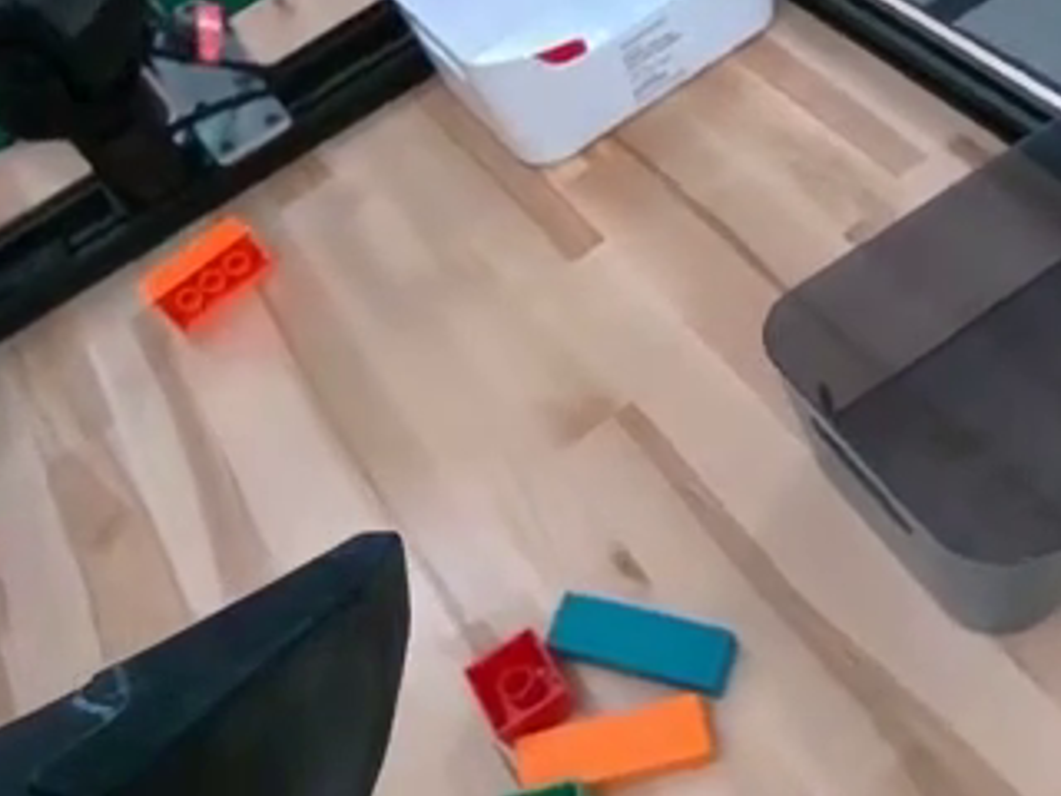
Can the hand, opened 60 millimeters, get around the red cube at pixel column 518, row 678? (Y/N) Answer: Y.
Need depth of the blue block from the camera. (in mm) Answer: 423
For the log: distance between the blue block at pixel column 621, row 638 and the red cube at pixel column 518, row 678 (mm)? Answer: 42
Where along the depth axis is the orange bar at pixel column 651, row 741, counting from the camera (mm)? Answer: 396
